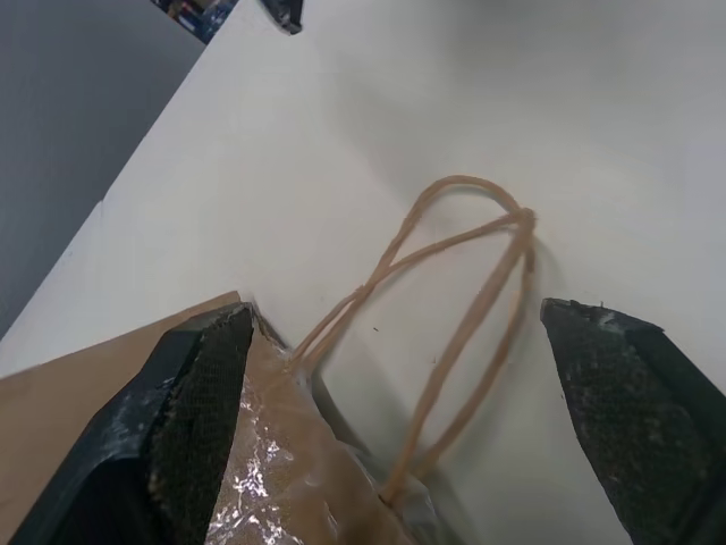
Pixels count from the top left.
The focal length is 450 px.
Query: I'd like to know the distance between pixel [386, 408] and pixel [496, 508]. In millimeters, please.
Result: About 45 mm.
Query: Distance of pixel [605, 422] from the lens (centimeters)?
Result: About 7.8 cm.
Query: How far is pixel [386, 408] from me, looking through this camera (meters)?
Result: About 0.146 m.
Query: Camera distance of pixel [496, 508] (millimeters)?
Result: About 112 mm.
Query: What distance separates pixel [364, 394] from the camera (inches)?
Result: About 6.1 in.
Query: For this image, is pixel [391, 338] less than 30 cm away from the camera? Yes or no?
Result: Yes.
